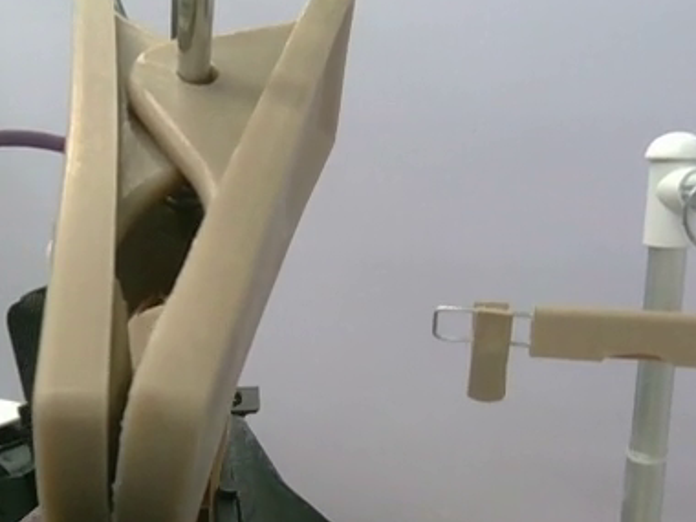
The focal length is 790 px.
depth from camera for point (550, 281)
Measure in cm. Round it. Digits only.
76
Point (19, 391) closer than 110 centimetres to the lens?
yes
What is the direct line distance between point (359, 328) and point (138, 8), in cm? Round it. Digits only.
37
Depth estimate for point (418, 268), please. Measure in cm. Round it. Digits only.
76
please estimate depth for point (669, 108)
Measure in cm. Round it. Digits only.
74
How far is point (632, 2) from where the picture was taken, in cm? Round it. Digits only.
73
